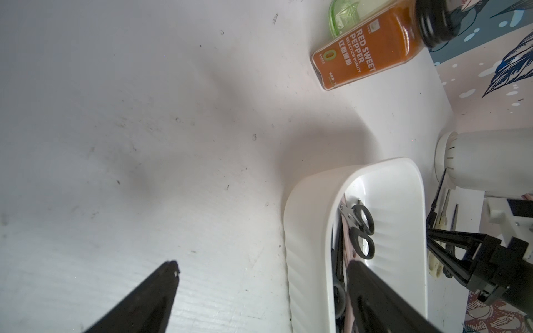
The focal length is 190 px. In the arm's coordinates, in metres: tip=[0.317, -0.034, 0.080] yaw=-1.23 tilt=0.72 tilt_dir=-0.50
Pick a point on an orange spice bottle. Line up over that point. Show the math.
Orange spice bottle: pixel (411, 24)
Spot straight below the gripper: (217, 228)
Gap right in the image ≈ 0.113 m
Gap up in the image ≈ 0.143 m
Image right, in the arm's axes = (cos(yaw), sin(yaw)) = (cos(-1.23), sin(-1.23)) = (0.334, -0.942)
Image up, in the arm's axes = (-sin(yaw), cos(yaw)) = (0.942, 0.334)
Move = gap right × image right + gap up × image up = 0.113 × (0.334, -0.942) + 0.143 × (0.942, 0.334) = (0.172, -0.059) m
New position = tip + move = (0.317, -0.034) + (0.172, -0.059) = (0.489, -0.093) m
Distance to move = √(0.172² + (-0.059)²) = 0.182 m
Lined up already (within 0.02 m)? 0.182 ≥ 0.02, so no
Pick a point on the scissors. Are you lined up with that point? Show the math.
Scissors: pixel (361, 229)
Spot straight below the gripper: (217, 228)
Gap right in the image ≈ 0.173 m
Gap up in the image ≈ -0.029 m
Image right, in the arm's axes = (cos(yaw), sin(yaw)) = (cos(-1.23), sin(-1.23)) = (0.334, -0.942)
Image up, in the arm's axes = (-sin(yaw), cos(yaw)) = (0.942, 0.334)
Move = gap right × image right + gap up × image up = 0.173 × (0.334, -0.942) + (-0.029) × (0.942, 0.334) = (0.030, -0.173) m
New position = tip + move = (0.317, -0.034) + (0.030, -0.173) = (0.347, -0.207) m
Distance to move = √(0.030² + (-0.173)²) = 0.176 m
Lined up (within 0.02 m)? 0.176 ≥ 0.02, so no
